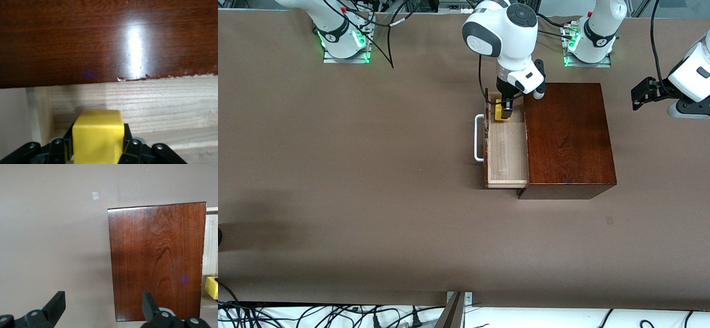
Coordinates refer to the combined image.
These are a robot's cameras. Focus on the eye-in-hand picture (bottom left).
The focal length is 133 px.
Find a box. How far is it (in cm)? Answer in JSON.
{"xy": [156, 260], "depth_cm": 37.0}
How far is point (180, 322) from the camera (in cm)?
10.1
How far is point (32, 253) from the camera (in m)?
0.607
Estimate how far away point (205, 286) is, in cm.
45.9
